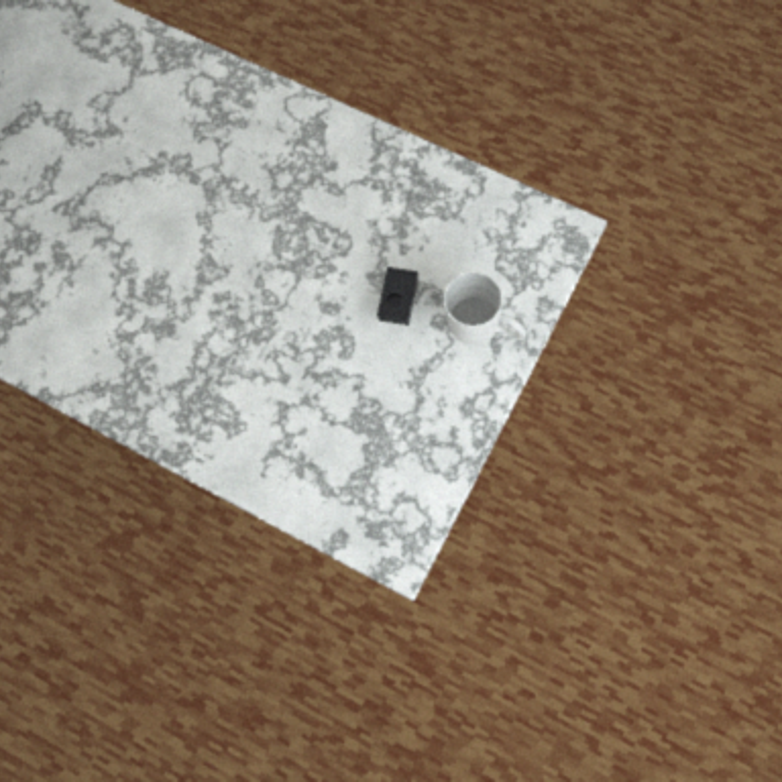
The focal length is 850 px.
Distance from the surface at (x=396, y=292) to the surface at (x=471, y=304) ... 10.4 cm
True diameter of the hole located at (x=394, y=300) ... 2.1 cm
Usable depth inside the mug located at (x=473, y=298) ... 8.0 cm
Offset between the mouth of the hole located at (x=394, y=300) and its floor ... 1.0 cm
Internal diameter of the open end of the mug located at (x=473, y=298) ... 7.1 cm
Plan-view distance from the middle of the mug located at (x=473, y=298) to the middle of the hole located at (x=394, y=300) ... 10.9 cm
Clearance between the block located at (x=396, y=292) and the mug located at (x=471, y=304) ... 4.9 cm
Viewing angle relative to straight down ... 16°
